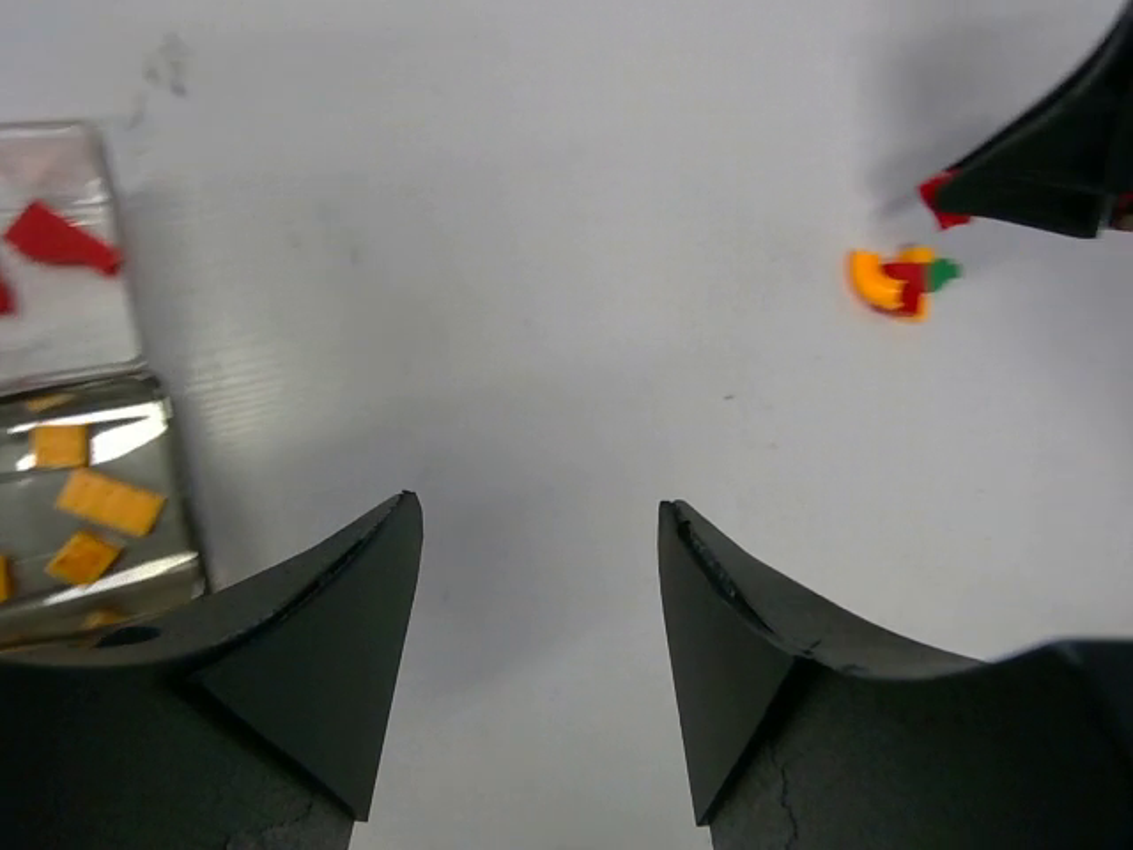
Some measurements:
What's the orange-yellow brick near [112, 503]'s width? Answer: Maybe 17 millimeters.
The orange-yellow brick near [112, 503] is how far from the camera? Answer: Roughly 264 millimeters.
